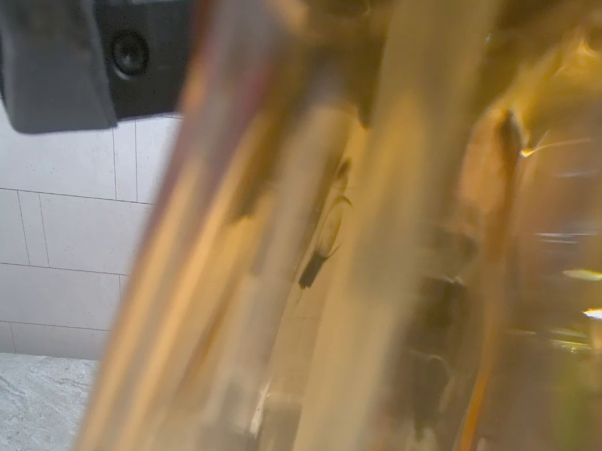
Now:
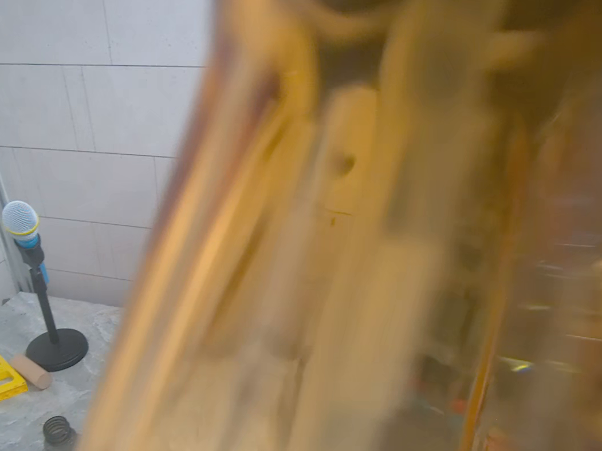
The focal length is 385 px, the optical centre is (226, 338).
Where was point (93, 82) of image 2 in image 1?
out of view
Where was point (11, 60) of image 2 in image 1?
out of view
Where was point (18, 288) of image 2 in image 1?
out of view
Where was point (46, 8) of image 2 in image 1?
out of view
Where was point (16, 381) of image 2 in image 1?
out of view
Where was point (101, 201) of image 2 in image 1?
out of view
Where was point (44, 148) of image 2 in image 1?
out of view
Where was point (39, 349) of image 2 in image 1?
out of view
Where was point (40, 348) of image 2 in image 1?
out of view
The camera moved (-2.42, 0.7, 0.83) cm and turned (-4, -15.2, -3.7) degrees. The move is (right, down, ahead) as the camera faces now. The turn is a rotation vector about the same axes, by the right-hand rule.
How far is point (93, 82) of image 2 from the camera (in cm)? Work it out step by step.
In image 1: out of view, so can't triangulate
Estimated depth: about 65.8 cm
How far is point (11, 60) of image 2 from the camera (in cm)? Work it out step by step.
In image 1: out of view, so can't triangulate
Estimated depth: about 67.8 cm
